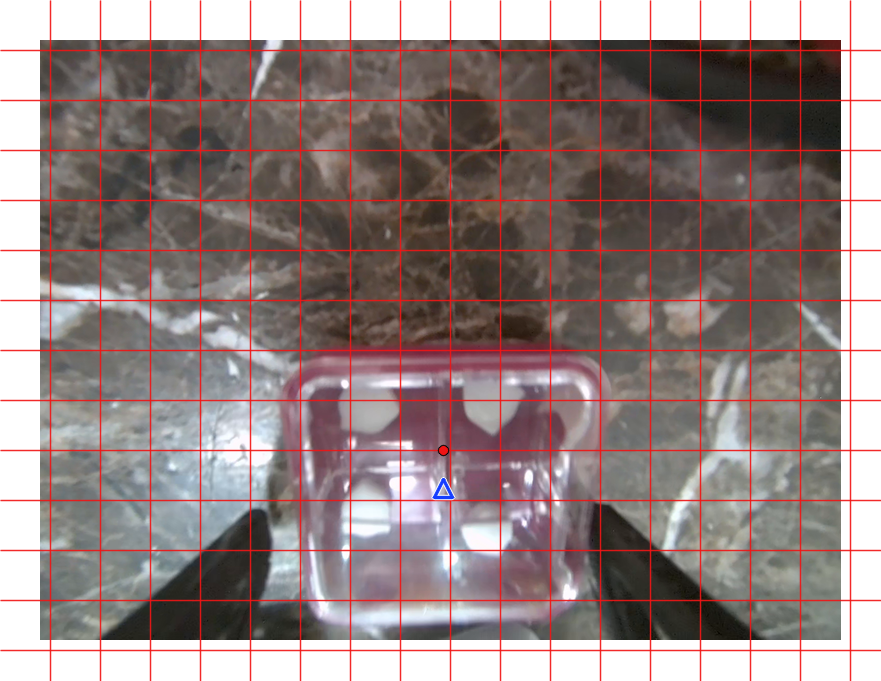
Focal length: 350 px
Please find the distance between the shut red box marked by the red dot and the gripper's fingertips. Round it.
2 cm.

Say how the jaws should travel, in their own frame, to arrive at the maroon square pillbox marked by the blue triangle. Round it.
Right by 0 cm / up by 1 cm / forward by 0 cm.

